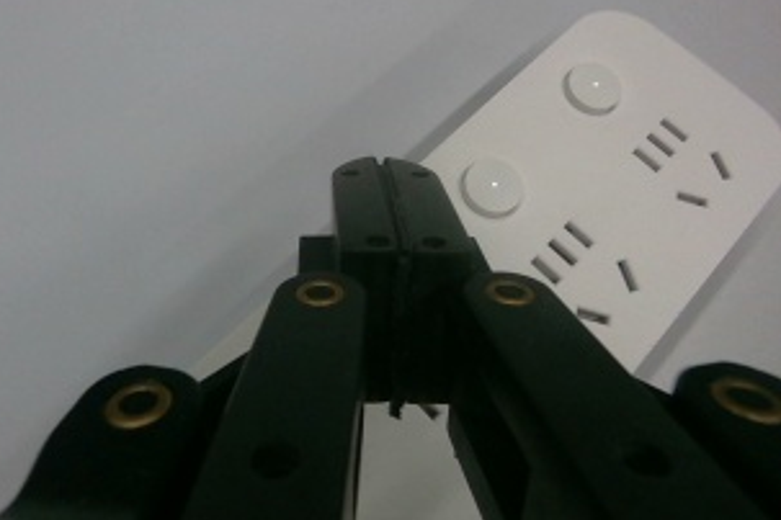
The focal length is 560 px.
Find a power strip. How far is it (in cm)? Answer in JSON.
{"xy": [612, 171], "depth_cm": 14.0}
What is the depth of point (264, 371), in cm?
6.2
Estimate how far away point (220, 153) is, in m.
0.170
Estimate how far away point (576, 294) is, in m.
0.128
